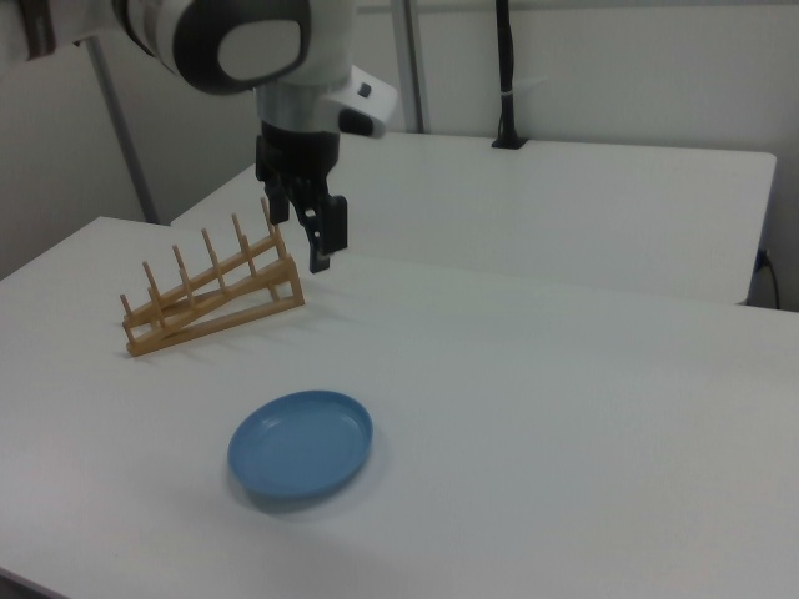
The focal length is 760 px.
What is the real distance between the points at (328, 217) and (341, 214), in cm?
1.4
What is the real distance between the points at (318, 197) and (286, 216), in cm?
12.9
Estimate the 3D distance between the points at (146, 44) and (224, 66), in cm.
7.4
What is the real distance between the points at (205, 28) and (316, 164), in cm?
19.4
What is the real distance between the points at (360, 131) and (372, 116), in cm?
2.0
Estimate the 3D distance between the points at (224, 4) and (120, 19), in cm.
11.5
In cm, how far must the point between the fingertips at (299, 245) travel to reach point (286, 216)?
4.5
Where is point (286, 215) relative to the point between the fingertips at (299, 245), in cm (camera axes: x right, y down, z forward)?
-1.7, -3.5, 2.3
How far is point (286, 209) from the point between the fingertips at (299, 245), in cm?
4.8
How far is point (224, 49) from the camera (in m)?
0.558
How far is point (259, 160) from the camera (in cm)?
81.1
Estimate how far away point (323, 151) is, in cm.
71.4
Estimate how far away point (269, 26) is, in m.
0.567
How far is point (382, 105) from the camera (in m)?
0.679
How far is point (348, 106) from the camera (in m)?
0.664
